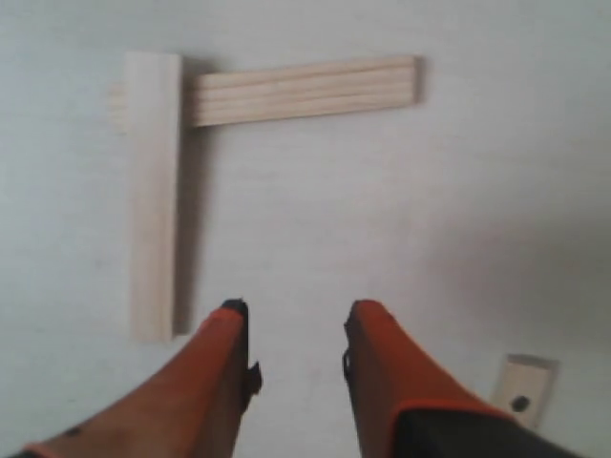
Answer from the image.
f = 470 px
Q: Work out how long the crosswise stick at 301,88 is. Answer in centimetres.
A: 8.4
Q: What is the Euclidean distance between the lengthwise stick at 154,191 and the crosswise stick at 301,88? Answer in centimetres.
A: 6.5
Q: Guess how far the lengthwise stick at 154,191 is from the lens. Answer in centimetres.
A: 16.9
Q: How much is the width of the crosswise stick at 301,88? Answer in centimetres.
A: 1.8
